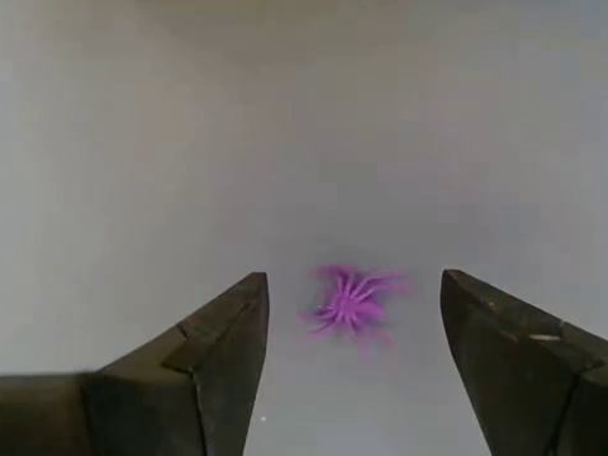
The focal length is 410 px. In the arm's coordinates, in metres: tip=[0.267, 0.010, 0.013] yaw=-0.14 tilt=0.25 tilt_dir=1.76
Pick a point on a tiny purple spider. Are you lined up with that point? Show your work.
Tiny purple spider: pixel (351, 309)
Going straight down, the gripper lands at: (352, 282)
Gap right in the picture ~ 0.000 m
Gap up in the picture ~ -0.009 m
Picture right, in the arm's axes = (cos(yaw), sin(yaw)) = (cos(-0.14), sin(-0.14)) = (0.990, -0.140)
Picture up, in the arm's axes = (-sin(yaw), cos(yaw)) = (0.140, 0.990)
Move = gap right * picture right + gap up * picture up = 0.000 * (0.990, -0.140) + (-0.009) * (0.140, 0.990) = (-0.001, -0.009) m
Target = tip + move = (0.267, 0.010) + (-0.001, -0.009) = (0.266, 0.001) m
Distance to move = sqrt((-0.001)**2 + (-0.009)**2) = 0.009 m
Lined up (within 0.02 m)? 0.009 < 0.02, so yes
